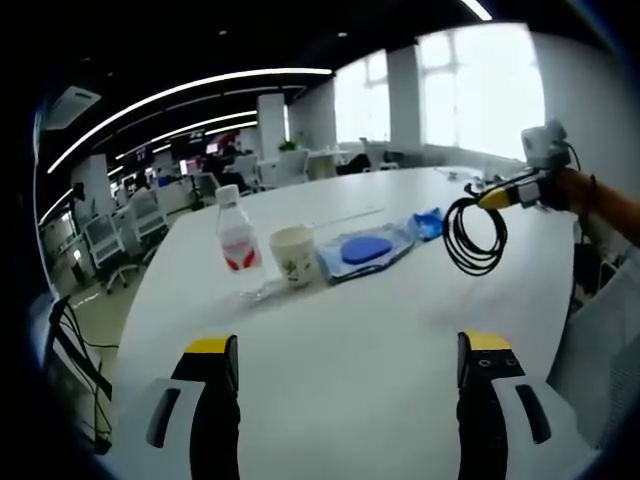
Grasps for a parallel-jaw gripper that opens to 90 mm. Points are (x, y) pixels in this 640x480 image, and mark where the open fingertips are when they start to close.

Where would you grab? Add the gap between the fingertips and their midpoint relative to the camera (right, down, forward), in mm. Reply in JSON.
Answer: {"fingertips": [[266, 257], [321, 246]], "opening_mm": 90, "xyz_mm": [-75, 9, 333]}

